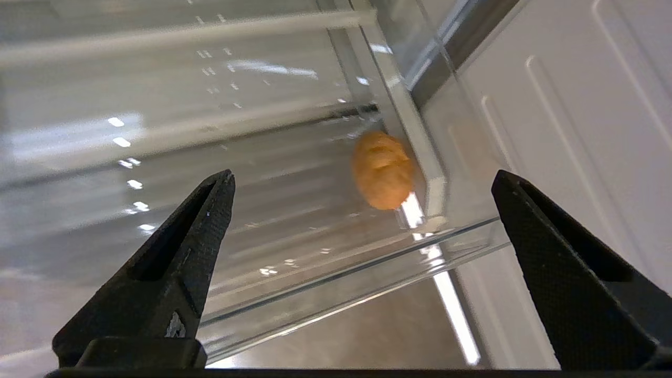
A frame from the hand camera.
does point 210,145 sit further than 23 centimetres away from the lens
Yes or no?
yes
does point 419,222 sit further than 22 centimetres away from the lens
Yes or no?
yes
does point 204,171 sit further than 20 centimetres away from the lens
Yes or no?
yes
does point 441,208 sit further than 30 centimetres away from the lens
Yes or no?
yes
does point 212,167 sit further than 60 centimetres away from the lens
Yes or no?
no
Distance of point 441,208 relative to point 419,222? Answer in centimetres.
2.9
